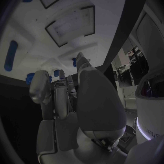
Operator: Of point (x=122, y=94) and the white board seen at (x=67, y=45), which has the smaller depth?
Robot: The nearer one is the white board seen at (x=67, y=45).
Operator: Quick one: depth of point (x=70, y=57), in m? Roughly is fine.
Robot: Depth: 0.14 m.
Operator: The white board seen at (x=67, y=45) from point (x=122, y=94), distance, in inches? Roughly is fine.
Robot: Close to 143 in.
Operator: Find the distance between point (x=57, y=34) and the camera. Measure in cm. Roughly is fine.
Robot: Maybe 6 cm.
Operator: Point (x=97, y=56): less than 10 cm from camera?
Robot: No.
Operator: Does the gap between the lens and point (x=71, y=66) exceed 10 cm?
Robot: Yes.
